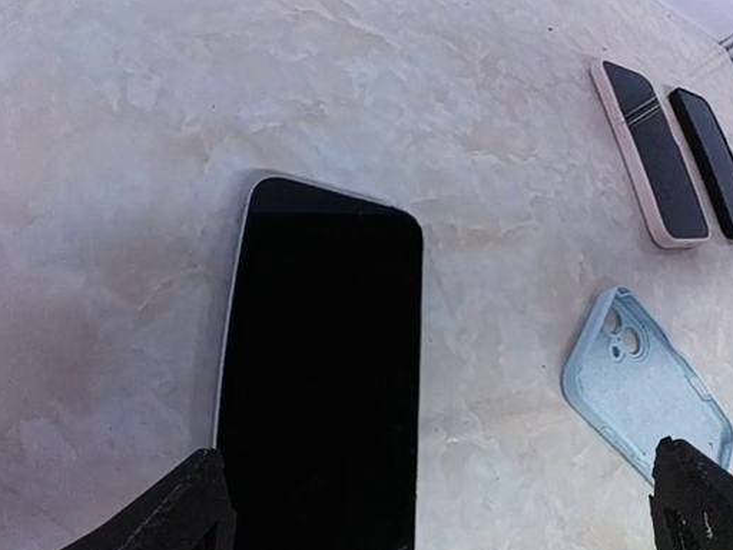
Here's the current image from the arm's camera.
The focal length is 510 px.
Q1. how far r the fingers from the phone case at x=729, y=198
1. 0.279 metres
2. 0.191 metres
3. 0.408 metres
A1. 3.

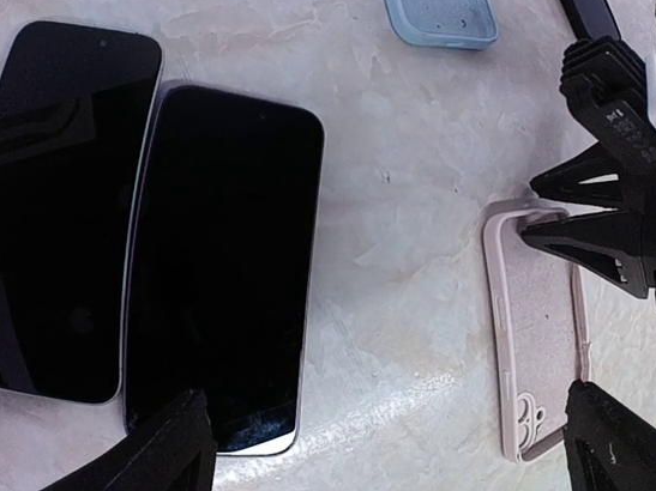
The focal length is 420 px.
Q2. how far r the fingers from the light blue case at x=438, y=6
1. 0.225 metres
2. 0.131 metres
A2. 1.

